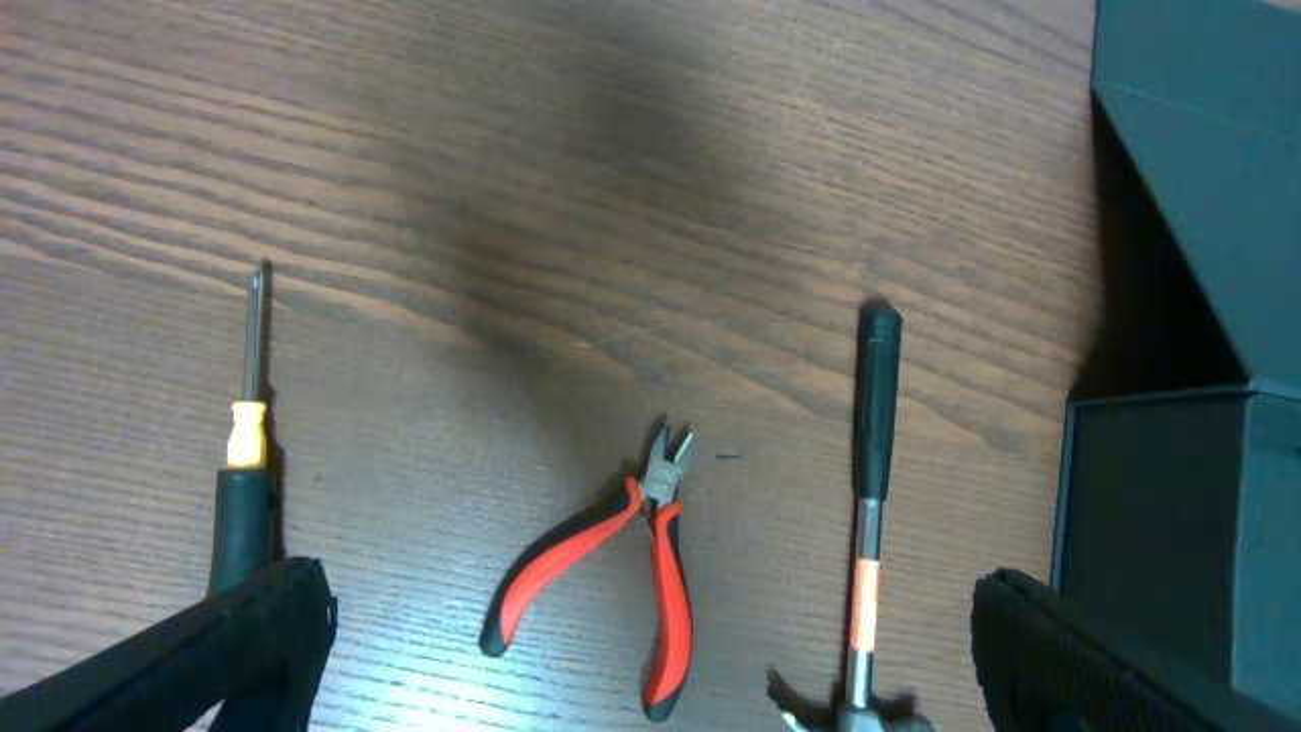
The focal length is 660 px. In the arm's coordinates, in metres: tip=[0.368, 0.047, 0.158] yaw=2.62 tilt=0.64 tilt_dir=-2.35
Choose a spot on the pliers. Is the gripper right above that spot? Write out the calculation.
Pliers: at (661, 598)
Going straight down, the gripper lands at: (570, 517)
Gap right in the image ~ 0.036 m
Gap up in the image ~ -0.030 m
Image right, in the arm's axes = (cos(yaw), sin(yaw)) = (cos(2.62), sin(2.62)) = (-0.867, 0.498)
Image up, in the arm's axes = (-sin(yaw), cos(yaw)) = (-0.498, -0.867)
Move = gap right * image right + gap up * image up = 0.036 * (-0.867, 0.498) + (-0.030) * (-0.498, -0.867) = (-0.016, 0.044) m
New position = tip + move = (0.368, 0.047) + (-0.016, 0.044) = (0.352, 0.091) m
Length of the move = sqrt((-0.016)**2 + 0.044**2) = 0.047 m
Lined up (within 0.02 m)? 0.047 >= 0.02, so no
